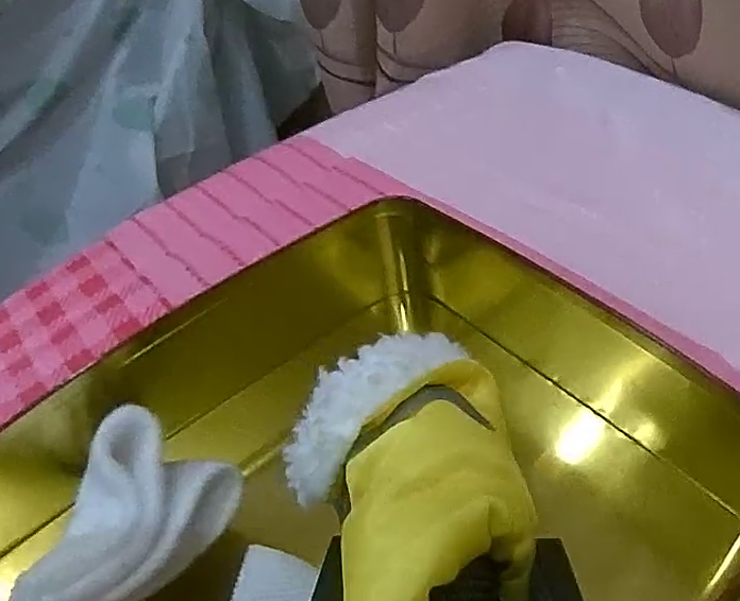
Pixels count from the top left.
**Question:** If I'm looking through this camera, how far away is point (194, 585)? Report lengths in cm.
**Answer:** 18.4 cm

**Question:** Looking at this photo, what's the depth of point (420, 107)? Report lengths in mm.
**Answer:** 415 mm

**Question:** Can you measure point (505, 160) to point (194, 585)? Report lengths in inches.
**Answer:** 10.5 in

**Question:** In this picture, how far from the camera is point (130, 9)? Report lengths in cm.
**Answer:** 65.7 cm

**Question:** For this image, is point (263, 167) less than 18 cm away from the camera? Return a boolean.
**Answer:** false

